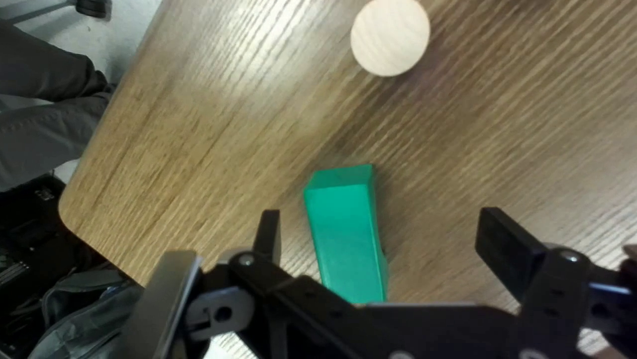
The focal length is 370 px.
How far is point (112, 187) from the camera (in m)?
0.213
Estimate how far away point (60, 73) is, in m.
0.621
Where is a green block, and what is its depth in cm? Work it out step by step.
Position in the image: (339, 190)
Opposite edges: (313, 241), (377, 232)
Size in pixels = √((377 - 313)² + (241 - 232)²) = 65 px
Physical size ≈ 2.8 cm
Depth = focal length × physical size / size in pixels = 370 × 2.8 / 65 = 15.9 cm
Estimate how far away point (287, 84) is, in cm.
17.4
